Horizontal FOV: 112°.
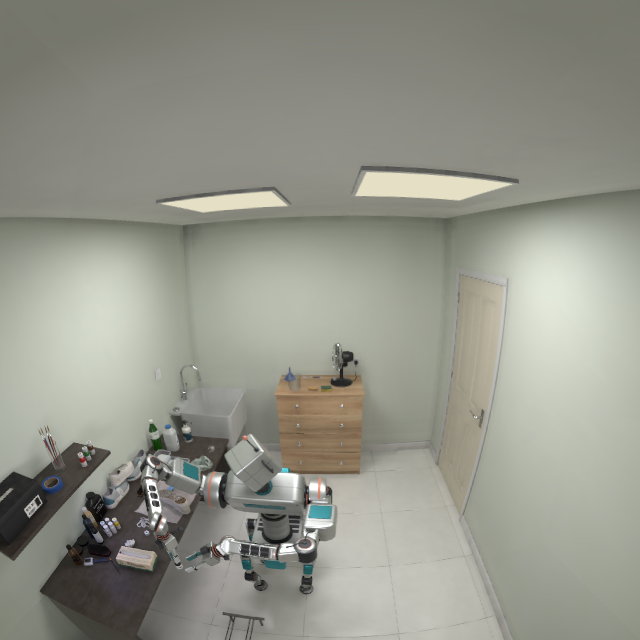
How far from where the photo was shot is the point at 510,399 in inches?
68.96

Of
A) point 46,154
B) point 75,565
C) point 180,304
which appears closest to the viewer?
point 46,154

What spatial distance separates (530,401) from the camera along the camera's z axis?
4.993 ft

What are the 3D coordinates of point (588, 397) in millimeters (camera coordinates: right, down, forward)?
(1149, 332, 1043)

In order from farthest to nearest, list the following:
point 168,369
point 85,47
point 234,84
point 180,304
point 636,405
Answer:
point 180,304 → point 168,369 → point 636,405 → point 234,84 → point 85,47

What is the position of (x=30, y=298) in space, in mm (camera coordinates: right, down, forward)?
(-1424, -106, 1165)

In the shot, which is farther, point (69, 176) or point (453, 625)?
point (453, 625)

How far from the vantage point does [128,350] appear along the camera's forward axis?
2082 mm

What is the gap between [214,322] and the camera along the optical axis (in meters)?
3.180

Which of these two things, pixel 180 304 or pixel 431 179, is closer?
pixel 431 179

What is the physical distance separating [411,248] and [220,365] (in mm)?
2240

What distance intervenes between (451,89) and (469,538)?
2.825m

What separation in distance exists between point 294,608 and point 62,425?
184.7cm

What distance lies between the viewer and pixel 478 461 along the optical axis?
82.82 inches

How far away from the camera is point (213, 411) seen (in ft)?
10.500

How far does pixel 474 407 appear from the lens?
2.317 meters

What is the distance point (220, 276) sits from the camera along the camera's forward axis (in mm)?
3072

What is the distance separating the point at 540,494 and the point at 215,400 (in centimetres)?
293.3

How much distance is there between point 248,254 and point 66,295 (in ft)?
5.913

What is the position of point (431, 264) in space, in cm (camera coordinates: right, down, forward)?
(106.3, -52.9, 296.9)

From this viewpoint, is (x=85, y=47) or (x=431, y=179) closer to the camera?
(x=85, y=47)

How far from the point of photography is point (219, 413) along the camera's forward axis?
3.201 metres

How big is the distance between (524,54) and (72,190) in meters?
1.305
